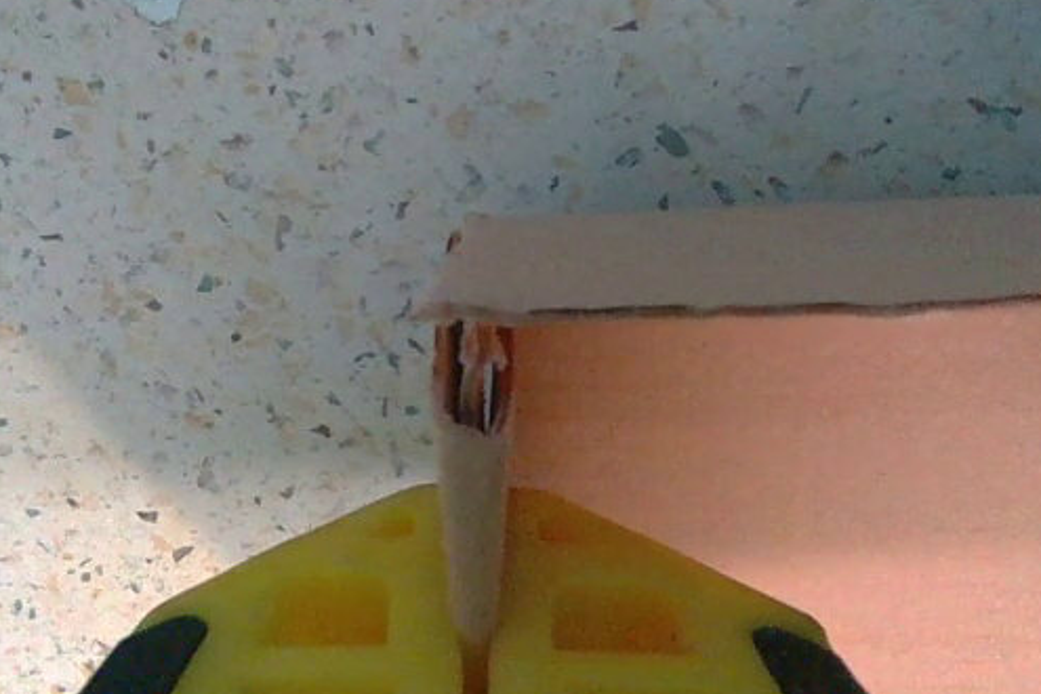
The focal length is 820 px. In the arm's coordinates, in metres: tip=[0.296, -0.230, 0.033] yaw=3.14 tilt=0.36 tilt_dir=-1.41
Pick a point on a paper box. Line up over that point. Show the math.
Paper box: at (804, 451)
Spot straight below the gripper: (486, 479)
Offset right in the image ≈ 0.041 m
Offset up in the image ≈ 0.005 m
Image right, in the arm's axes = (cos(yaw), sin(yaw)) = (cos(3.14), sin(3.14)) = (-1.000, 0.002)
Image up, in the arm's axes = (-sin(yaw), cos(yaw)) = (-0.002, -1.000)
Move = offset right * image right + offset up * image up = 0.041 * (-1.000, 0.002) + 0.005 * (-0.002, -1.000) = (-0.041, -0.005) m
Target = tip + move = (0.296, -0.230) + (-0.041, -0.005) = (0.255, -0.235) m
Length of the move = sqrt((-0.041)^2 + (-0.005)^2) = 0.041 m
Already lined up (within 0.02 m)? 0.041 >= 0.02, so no
